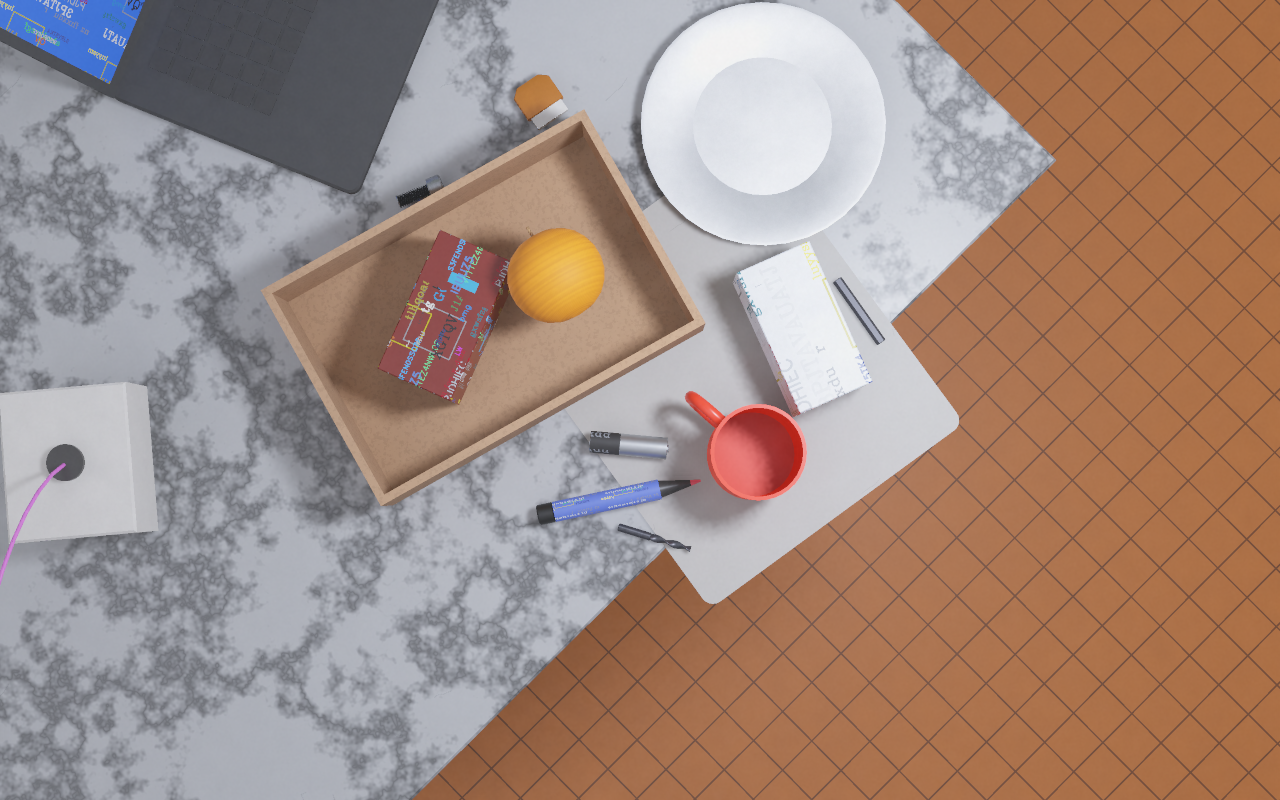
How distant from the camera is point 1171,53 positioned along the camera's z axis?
262.4 cm

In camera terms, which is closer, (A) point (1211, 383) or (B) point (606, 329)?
(B) point (606, 329)

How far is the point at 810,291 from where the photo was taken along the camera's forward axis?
158.7cm

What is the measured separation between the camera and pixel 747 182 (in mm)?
1663

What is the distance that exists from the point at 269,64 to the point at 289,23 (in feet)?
0.127

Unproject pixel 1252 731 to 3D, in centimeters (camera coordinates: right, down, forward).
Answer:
(80.5, 43.5, 258.1)

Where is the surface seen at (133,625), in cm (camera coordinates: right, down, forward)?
(-42.6, 19.0, 165.2)

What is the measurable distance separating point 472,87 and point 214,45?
0.220 m

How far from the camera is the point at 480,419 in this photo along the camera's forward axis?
5.429 ft

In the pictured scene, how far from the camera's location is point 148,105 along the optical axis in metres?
1.660

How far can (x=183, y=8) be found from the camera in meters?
1.663

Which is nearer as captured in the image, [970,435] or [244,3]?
[244,3]

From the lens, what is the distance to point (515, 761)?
2.581 metres

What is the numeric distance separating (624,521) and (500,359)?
0.172 m

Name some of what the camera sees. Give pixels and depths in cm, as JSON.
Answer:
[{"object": "battery", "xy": [628, 445], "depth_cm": 163.8}]

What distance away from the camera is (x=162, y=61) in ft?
5.450

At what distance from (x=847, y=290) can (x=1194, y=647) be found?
1.162 metres

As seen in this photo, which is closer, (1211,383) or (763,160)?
(763,160)
